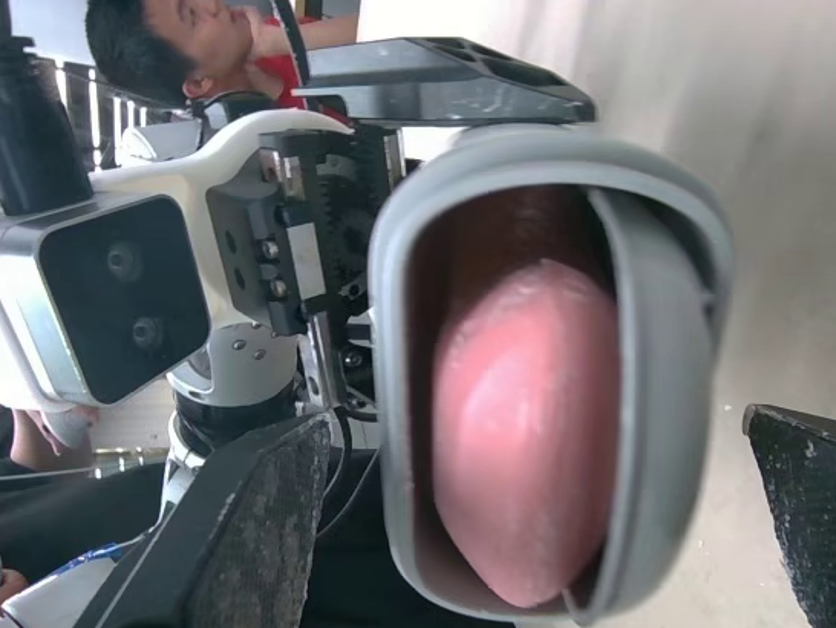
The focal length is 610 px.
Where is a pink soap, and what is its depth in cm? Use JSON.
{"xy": [527, 431], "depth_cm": 6.2}
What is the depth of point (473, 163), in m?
0.066
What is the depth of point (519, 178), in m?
0.065
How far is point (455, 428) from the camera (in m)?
0.071
